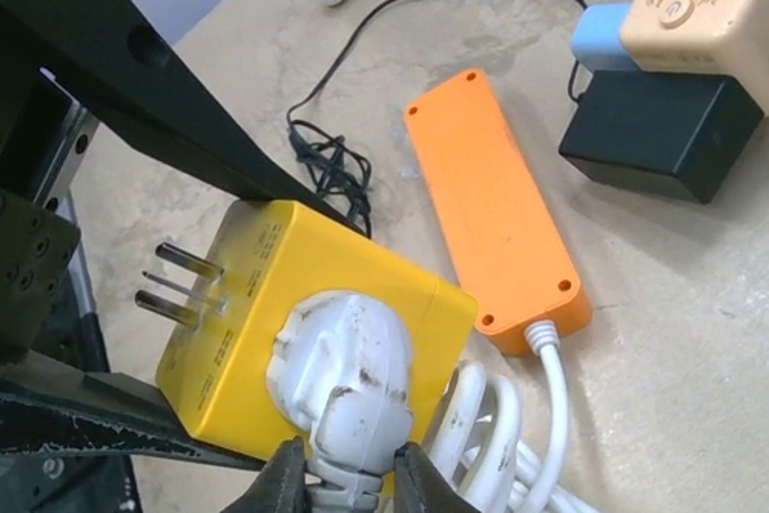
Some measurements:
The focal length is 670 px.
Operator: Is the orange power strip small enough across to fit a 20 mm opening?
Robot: No.
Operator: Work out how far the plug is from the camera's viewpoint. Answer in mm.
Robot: 140 mm.
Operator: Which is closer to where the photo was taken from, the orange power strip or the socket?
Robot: The socket.
